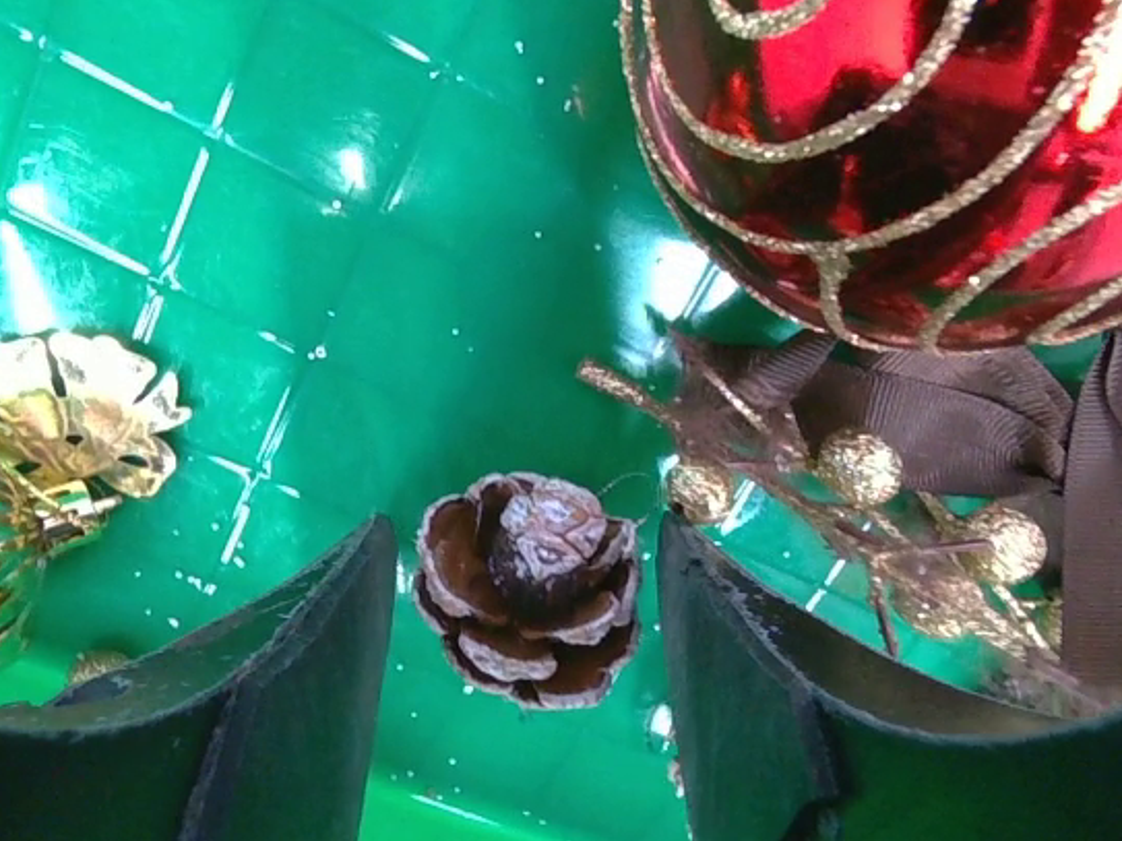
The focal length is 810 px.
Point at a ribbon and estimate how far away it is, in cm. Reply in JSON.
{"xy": [1106, 465], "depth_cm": 13.3}
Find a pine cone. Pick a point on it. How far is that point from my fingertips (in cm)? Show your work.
Where the fingertips would meet: pixel (527, 536), depth: about 14.9 cm
Pine cone: pixel (527, 583), depth: about 12.1 cm
Ahead = object depth - fingertip depth = 12.1 - 14.9 = -2.8 cm
Right of the fingertips: about 0.1 cm
Down from the fingertips: about 0.3 cm
Straight-line distance = sqrt(ahead^2 + right^2 + down^2) = sqrt((-2.8)^2 + 0.1^2 + 0.3^2) = 2.8 cm
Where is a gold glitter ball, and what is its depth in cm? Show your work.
Position in the image: (858, 465)
Edges: (825, 442), (895, 494)
Span in pixels = sqrt((895 - 825)^2 + (494 - 442)^2) = 87 px
Physical span: about 1.3 cm
Depth = focal length * physical span / span in pixels = 810 * 1.3 / 87 = 12.1 cm
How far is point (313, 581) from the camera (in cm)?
10.8
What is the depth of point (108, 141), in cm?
12.5
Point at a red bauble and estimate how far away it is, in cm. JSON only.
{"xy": [930, 131], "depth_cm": 6.7}
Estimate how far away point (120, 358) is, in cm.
13.3
